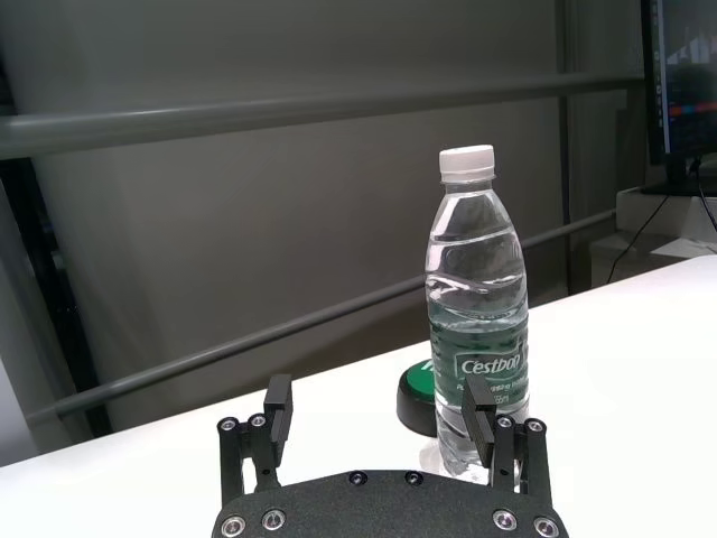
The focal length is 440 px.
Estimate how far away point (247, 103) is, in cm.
62.0
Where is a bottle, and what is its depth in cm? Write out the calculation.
Location: (476, 294)
Opposite edges: (429, 316), (527, 312)
Apparent size = √((527 - 429)² + (316 - 312)²) = 98 px
Physical size ≈ 5.9 cm
Depth = focal length · physical size / apparent size = 440 · 5.9 / 98 = 26.5 cm
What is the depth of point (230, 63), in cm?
78.2
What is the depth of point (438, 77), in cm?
100.2
